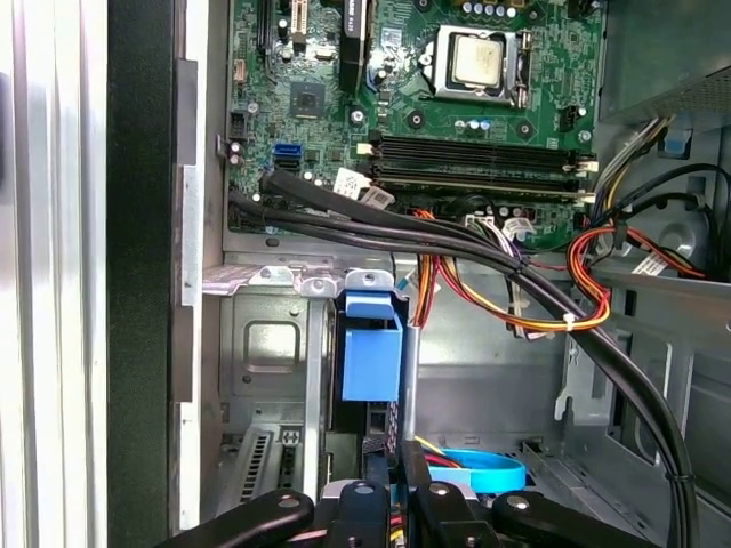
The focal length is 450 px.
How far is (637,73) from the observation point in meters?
0.282

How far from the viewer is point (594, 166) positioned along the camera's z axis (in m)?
0.294

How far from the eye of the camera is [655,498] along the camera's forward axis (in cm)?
24.4

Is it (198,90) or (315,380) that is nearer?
(198,90)

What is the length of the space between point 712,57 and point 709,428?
8.12 inches

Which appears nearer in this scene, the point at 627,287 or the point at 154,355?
the point at 154,355

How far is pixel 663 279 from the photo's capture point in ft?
0.776

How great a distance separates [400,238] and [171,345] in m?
0.127

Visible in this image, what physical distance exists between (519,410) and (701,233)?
191 mm

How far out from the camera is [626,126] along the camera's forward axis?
1.061ft

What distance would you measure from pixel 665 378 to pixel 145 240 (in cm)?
25.5

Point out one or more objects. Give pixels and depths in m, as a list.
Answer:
- disk [371,353]: 0.163 m

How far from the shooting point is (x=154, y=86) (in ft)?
0.433

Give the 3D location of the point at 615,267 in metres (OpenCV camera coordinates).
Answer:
(0.168, -0.008, 0.303)

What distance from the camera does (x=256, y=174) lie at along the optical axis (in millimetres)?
288

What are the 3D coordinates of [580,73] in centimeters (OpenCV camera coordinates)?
(14.8, -14.2, 30.7)

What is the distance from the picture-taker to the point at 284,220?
23.5 centimetres

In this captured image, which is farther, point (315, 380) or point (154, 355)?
point (315, 380)
